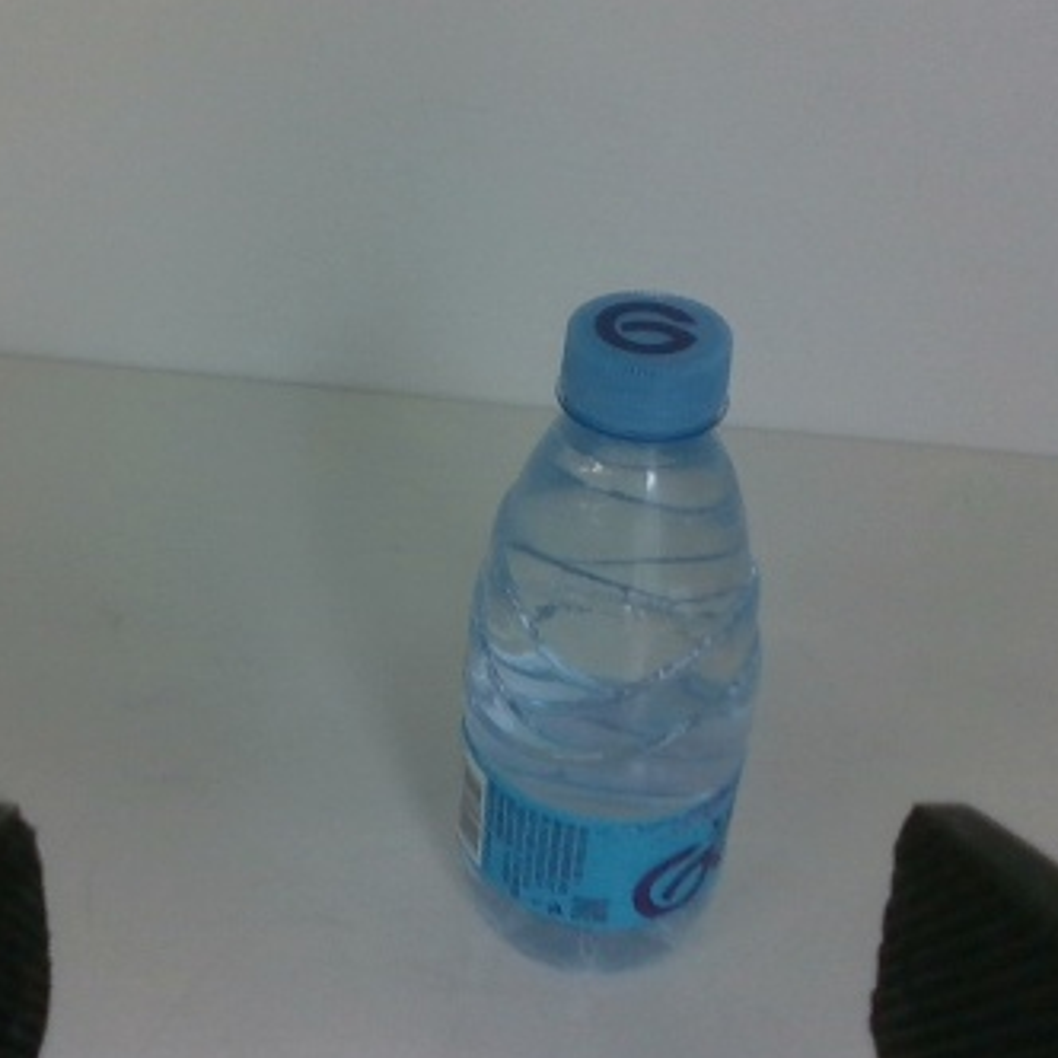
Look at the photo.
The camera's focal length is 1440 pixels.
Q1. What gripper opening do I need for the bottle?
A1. 5.9 cm

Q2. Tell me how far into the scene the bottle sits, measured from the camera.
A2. 28.7 cm

